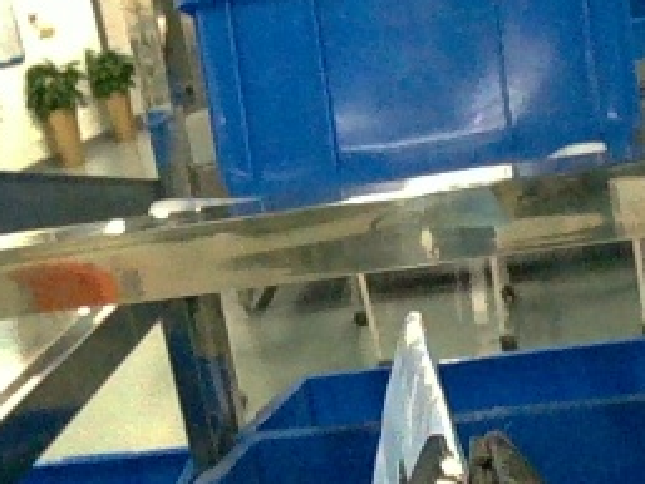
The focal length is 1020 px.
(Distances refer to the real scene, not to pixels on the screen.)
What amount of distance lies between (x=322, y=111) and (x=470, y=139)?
0.385ft

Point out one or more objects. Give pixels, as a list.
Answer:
- thin white sheet (412, 397)

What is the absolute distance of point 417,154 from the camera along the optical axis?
78.5cm

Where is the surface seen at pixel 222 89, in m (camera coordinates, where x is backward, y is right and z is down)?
(-0.809, -0.078, -0.122)

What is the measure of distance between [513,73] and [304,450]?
17.10 inches

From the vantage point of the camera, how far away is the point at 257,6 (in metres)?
0.791

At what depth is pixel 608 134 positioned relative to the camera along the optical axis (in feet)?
2.486

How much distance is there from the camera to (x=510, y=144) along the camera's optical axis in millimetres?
769

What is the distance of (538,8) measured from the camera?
2.470 feet

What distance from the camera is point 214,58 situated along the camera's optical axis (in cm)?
80.4

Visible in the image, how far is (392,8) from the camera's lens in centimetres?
77.0

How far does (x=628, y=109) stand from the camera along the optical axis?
29.57 inches

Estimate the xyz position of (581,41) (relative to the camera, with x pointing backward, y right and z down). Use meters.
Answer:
(-0.752, 0.195, -0.152)
